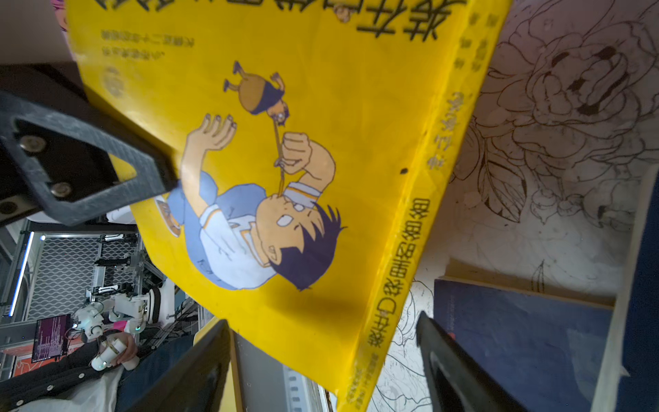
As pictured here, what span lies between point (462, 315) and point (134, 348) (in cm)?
98.0

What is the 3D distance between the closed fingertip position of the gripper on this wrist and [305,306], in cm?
1.3

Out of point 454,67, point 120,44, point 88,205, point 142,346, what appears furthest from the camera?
point 142,346

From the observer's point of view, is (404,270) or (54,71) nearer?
(404,270)

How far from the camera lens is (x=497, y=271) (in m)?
0.159

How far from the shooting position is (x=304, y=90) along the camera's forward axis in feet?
0.257

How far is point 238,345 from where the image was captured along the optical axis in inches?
17.88

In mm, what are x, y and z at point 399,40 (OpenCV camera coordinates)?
(22, -43, 66)

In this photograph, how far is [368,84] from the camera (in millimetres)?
73

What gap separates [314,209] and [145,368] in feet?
3.245

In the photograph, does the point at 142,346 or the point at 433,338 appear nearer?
the point at 433,338

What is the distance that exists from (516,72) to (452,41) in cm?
14.6

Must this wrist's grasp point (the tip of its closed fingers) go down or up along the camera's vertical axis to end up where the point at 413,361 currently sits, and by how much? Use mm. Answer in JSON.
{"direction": "down", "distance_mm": 77}

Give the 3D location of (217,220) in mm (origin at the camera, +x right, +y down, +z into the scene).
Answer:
(-44, 7, 96)

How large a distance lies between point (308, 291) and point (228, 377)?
452 millimetres

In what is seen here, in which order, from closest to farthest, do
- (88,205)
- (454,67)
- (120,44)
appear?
(454,67), (120,44), (88,205)

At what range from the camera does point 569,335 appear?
0.408 feet

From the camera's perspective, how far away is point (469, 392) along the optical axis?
0.204 feet

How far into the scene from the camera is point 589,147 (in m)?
0.132

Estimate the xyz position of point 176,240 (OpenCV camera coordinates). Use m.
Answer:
(-0.070, 0.017, 0.111)

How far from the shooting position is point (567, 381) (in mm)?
123

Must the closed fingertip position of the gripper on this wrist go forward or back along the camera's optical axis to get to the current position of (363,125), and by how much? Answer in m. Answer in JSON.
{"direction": "back", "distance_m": 0.018}

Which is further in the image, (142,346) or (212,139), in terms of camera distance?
(142,346)

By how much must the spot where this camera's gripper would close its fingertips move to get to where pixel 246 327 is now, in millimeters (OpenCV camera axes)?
(-38, 6, 17)

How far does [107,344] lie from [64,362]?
116 millimetres

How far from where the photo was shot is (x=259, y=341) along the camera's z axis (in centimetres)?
11.1
